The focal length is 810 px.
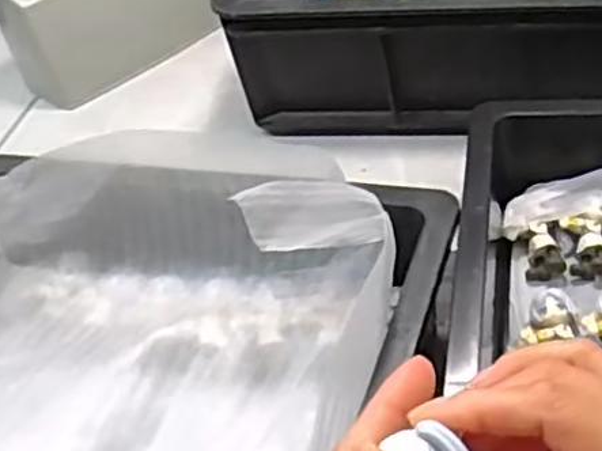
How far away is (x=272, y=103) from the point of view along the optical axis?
64.4 centimetres

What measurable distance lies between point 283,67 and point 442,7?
140 millimetres

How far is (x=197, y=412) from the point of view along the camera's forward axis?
17.36 inches

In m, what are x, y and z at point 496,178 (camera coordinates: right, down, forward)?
(0.125, -0.030, 0.508)

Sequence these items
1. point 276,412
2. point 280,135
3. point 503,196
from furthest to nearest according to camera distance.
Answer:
point 280,135 > point 503,196 > point 276,412

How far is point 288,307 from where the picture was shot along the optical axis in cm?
48.8

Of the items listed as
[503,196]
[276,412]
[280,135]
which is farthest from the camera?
[280,135]

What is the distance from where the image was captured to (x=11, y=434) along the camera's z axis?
451 mm

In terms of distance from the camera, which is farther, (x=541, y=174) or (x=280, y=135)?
(x=280, y=135)

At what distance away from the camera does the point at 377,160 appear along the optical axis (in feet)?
2.033

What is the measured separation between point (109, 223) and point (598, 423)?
349mm

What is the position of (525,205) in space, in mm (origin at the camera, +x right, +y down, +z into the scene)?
(145, -12, 515)

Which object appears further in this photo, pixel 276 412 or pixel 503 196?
pixel 503 196

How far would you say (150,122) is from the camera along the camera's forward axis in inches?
28.33

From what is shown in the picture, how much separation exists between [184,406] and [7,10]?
1.357 ft

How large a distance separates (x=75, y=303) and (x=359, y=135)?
23.3cm

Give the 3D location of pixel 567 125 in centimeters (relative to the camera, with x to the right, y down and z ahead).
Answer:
(18.6, -7.0, 54.6)

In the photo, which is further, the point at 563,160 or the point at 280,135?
the point at 280,135

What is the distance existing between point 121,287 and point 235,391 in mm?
126

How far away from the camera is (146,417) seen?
445mm

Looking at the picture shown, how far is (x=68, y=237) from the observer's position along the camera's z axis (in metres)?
0.531

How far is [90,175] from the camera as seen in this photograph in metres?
0.491

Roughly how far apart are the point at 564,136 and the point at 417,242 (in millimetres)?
178
